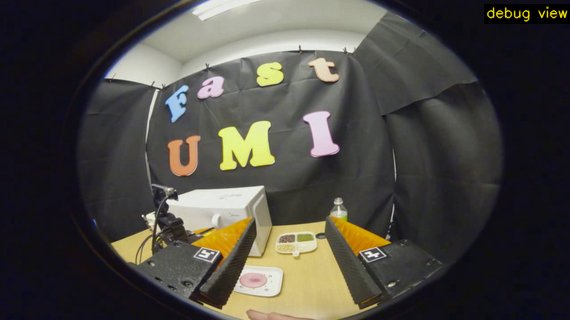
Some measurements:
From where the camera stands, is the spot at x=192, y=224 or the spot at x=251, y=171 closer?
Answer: Between the spot at x=192, y=224 and the spot at x=251, y=171, the lens is nearest to the spot at x=192, y=224.
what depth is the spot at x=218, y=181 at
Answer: The spot at x=218, y=181 lies at roughly 79.9 cm from the camera.
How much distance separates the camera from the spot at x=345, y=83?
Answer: The distance between the lens and the spot at x=345, y=83 is 74.7 cm.
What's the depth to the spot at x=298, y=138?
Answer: The spot at x=298, y=138 appears at a camera distance of 77.2 cm.
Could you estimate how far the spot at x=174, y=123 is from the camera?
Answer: From the lens, the spot at x=174, y=123 is about 77.1 cm away.
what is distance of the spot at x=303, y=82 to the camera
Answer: Relative to the camera, the spot at x=303, y=82 sits at a depth of 79.3 cm.
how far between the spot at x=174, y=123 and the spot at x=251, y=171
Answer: The vector from the spot at x=174, y=123 to the spot at x=251, y=171 has a length of 75.2 cm.
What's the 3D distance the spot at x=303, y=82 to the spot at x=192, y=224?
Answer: The straight-line distance between the spot at x=303, y=82 and the spot at x=192, y=224 is 105.5 cm.
